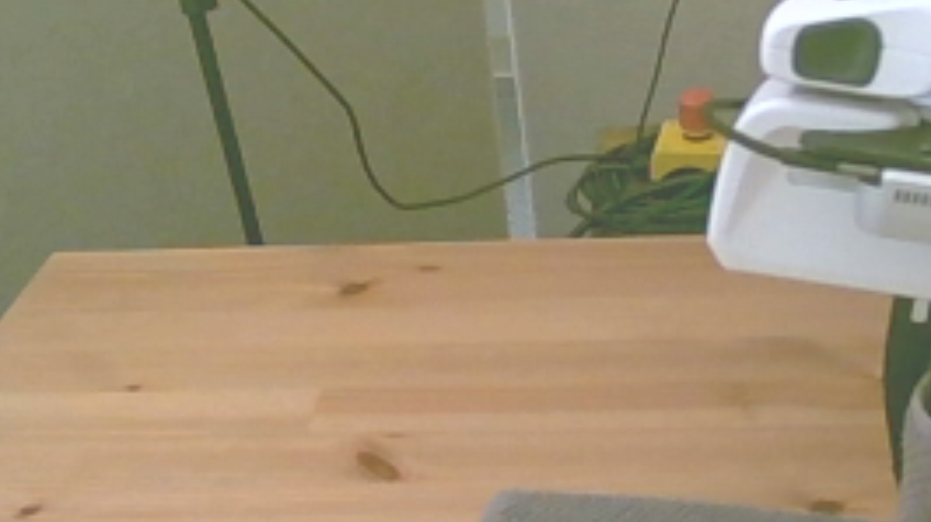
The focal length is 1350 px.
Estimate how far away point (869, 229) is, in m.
0.516
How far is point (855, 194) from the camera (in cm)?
51.2
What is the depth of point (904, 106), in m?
0.491
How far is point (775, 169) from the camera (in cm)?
51.4
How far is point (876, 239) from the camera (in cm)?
51.7
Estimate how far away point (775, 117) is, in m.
0.499
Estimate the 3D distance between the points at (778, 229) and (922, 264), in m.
0.056
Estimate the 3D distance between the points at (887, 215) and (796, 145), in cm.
4.3
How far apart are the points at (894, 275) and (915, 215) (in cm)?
2.5
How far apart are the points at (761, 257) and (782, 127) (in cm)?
5.4
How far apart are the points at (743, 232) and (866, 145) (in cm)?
5.8
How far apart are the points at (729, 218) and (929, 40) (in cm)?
10.5
